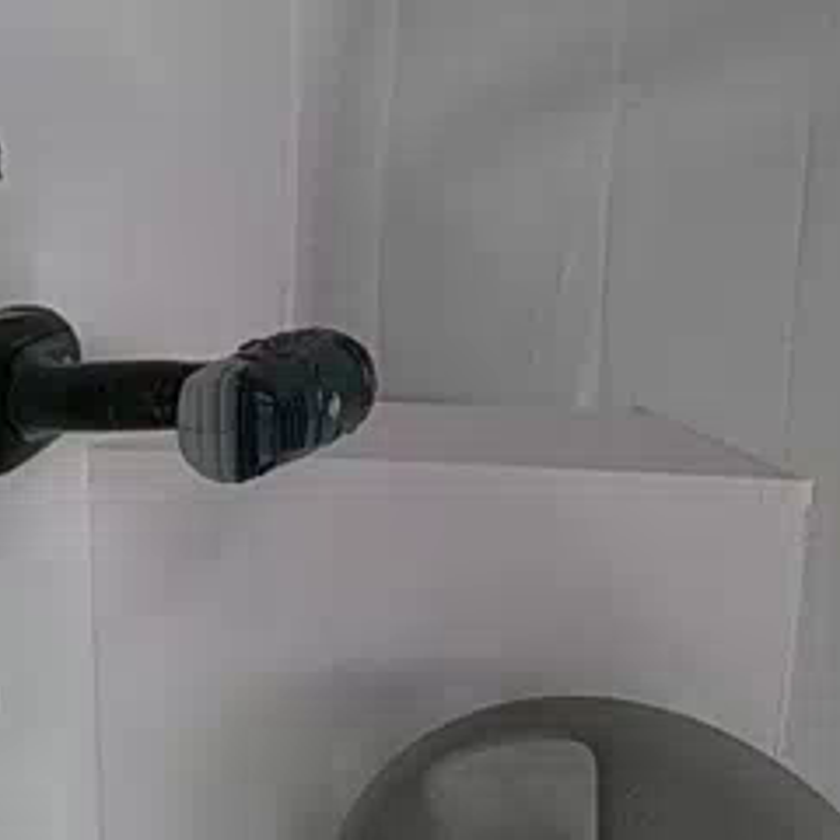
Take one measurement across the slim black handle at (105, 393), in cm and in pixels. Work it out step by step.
True size ~ 2.5 cm
Endpoints: (105, 365), (105, 428)
Size in the image = 428 - 365 = 63 px
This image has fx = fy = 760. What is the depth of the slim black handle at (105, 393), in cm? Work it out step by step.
Depth = focal length * true size / size in the image = 760 * 2.5 / 63 = 30.2 cm
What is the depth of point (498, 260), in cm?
97.2
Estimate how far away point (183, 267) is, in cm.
60.1
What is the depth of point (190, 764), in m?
0.466
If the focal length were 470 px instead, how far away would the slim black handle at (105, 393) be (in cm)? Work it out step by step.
Depth = focal length * true size / size in the image = 470 * 2.5 / 63 = 18.7 cm
